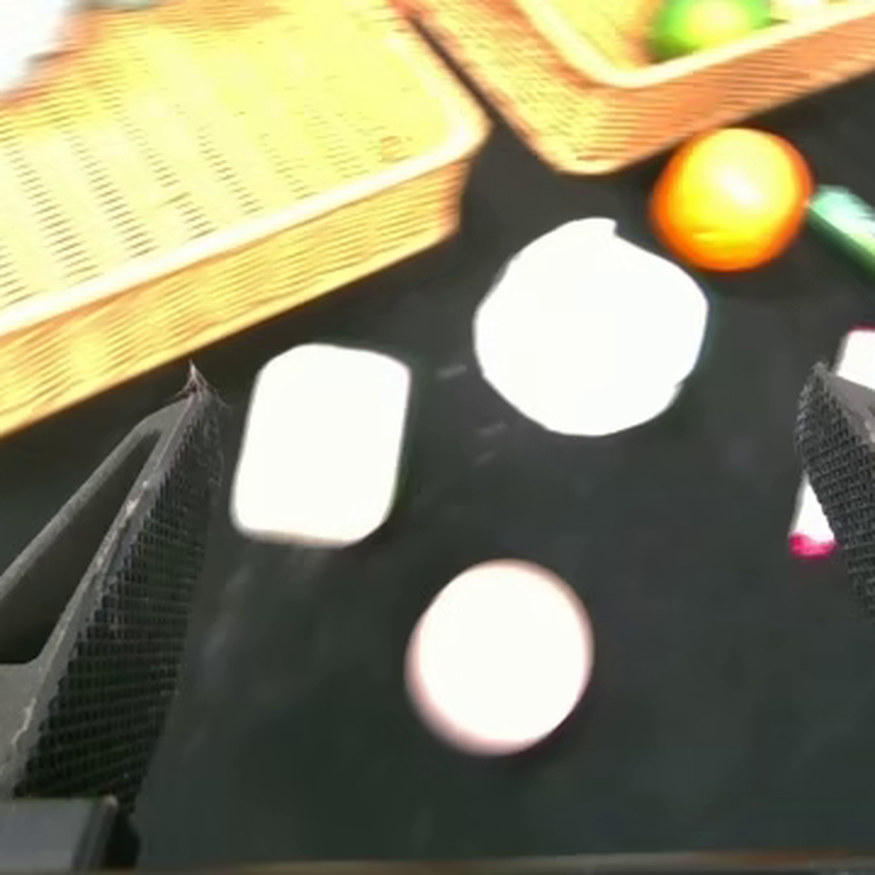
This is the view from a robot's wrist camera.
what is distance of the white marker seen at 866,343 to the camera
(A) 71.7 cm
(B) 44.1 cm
B
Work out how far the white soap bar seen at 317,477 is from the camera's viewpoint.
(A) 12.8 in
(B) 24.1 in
A
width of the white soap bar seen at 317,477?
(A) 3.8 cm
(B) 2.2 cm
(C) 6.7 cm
C
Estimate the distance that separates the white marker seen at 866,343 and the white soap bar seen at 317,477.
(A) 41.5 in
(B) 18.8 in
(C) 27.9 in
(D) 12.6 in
D
